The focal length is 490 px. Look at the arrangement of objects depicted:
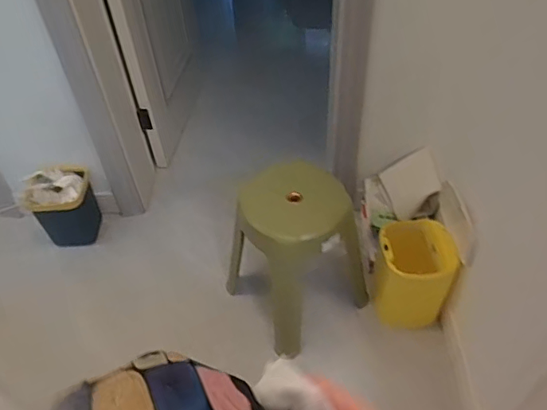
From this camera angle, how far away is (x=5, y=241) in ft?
6.185

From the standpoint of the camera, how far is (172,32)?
7.481 ft

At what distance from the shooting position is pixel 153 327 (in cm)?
194.8

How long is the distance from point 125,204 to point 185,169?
368 mm

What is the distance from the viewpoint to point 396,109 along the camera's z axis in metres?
1.788

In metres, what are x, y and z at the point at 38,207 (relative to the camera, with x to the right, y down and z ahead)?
(-0.865, 0.010, 1.854)

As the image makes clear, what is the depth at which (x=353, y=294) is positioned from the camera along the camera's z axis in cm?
174.9

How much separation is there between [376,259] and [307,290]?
276 mm

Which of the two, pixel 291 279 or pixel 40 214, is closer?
pixel 291 279

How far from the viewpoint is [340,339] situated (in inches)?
68.33

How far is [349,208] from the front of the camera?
141.5 cm

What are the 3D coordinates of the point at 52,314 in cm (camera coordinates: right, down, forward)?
(-84.2, 42.1, 190.3)

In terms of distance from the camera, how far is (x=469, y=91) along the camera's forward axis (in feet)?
4.860

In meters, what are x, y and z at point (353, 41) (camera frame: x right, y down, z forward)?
(0.250, -0.509, 1.524)

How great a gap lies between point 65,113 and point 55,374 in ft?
3.150

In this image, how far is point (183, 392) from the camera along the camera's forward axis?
0.934ft

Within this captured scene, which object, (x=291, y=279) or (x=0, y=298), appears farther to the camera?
(x=0, y=298)

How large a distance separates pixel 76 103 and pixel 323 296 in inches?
43.44

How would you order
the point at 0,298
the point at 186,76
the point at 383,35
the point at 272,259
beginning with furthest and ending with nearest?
the point at 186,76, the point at 0,298, the point at 383,35, the point at 272,259

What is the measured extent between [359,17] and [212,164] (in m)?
1.076

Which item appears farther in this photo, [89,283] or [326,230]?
[89,283]

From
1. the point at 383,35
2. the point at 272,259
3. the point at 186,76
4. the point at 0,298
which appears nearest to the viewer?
the point at 272,259

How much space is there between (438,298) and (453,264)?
148mm
